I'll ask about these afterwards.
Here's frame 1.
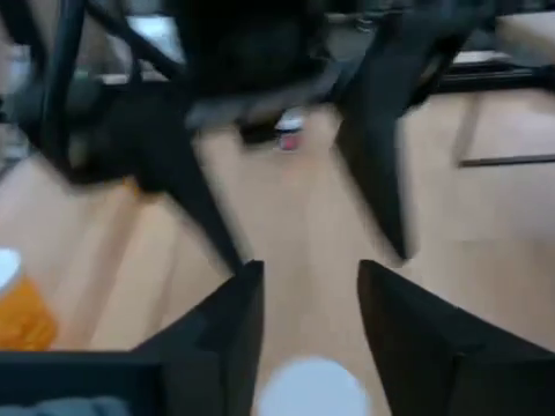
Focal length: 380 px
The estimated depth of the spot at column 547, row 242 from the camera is 305 millimeters.
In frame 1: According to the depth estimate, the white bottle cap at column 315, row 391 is 156 millimeters from the camera.
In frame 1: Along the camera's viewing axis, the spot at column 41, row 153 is 139 millimeters out.
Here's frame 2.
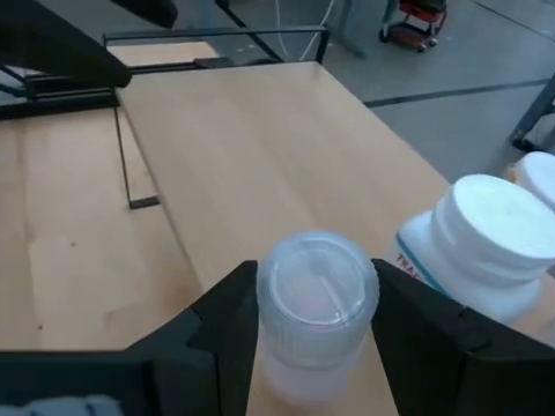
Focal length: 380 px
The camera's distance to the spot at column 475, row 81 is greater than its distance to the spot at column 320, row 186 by 2697 millimeters.
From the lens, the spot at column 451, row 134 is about 2340 millimeters away.
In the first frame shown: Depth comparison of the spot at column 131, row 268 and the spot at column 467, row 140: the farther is the spot at column 467, row 140.
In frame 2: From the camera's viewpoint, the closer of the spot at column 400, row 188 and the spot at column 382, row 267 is the spot at column 382, row 267.
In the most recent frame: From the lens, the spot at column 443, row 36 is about 3540 millimeters away.
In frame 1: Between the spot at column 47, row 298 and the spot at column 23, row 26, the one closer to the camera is the spot at column 47, row 298.
